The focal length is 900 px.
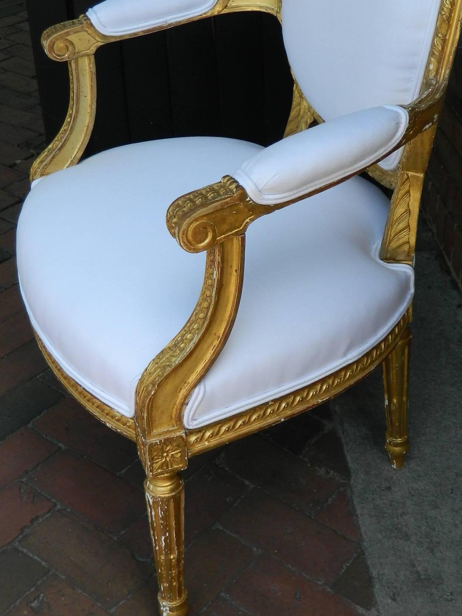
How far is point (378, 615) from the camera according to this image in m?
1.53

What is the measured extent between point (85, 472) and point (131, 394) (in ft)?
1.96

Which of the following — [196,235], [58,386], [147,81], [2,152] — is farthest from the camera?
[2,152]

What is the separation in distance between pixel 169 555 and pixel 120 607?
215mm

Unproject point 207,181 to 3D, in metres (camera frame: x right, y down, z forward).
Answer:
(-0.04, -0.23, 1.60)

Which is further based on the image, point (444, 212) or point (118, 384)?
point (444, 212)

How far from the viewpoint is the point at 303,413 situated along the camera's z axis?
1.89 meters

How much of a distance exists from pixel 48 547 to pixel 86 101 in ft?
2.77

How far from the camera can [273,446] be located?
1875 millimetres

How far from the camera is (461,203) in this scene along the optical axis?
2191 millimetres

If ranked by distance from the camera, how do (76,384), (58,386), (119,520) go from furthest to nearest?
(58,386)
(119,520)
(76,384)

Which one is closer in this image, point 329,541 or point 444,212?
point 329,541

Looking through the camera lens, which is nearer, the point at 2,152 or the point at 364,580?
the point at 364,580

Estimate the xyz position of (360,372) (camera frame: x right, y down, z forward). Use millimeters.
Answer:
(211, 104, 1468)

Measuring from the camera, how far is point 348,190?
1.63 meters

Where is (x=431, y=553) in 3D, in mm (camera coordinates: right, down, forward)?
(359, 438, 1633)

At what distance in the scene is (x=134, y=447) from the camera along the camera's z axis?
1.88 meters

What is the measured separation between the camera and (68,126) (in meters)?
1.76

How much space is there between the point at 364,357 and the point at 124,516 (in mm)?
591

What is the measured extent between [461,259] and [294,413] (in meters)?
0.99

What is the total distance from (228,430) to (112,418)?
6.8 inches

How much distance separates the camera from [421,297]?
226cm

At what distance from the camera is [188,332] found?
1236 millimetres
